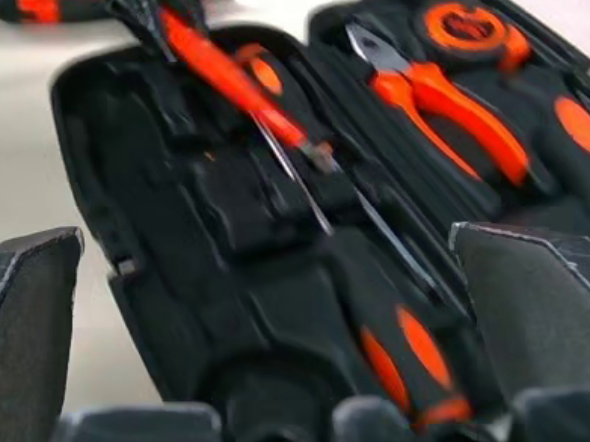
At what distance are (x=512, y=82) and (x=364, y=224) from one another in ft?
0.41

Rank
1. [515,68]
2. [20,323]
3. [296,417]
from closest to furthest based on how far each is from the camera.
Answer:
[20,323], [296,417], [515,68]

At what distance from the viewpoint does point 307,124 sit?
0.934 feet

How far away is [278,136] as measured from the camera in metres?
0.28

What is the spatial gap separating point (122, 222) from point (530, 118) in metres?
0.20

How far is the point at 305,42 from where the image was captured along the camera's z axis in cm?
32.2

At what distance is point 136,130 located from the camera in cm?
28.4

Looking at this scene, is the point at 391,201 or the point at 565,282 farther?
the point at 391,201

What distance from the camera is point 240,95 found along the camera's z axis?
0.28 m

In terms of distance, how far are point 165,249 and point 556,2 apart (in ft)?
1.10

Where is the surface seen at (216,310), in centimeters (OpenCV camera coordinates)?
(-2.9, 3.3, 22.1)

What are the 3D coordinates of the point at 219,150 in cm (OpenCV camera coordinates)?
(-3.5, -3.3, 27.9)

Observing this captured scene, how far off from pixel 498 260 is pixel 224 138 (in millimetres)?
209

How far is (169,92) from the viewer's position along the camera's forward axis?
0.29 meters

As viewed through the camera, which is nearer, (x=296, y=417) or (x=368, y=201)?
(x=296, y=417)

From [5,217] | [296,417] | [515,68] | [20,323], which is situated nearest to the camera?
[20,323]

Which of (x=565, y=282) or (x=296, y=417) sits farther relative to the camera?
(x=296, y=417)

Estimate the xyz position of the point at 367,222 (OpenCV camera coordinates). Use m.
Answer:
(0.030, 0.001, 0.257)

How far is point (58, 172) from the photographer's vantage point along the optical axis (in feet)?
0.89

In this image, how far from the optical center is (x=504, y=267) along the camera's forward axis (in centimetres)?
8.9

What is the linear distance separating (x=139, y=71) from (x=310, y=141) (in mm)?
94

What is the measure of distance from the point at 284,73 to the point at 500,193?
11.9cm

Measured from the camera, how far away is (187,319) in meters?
0.21
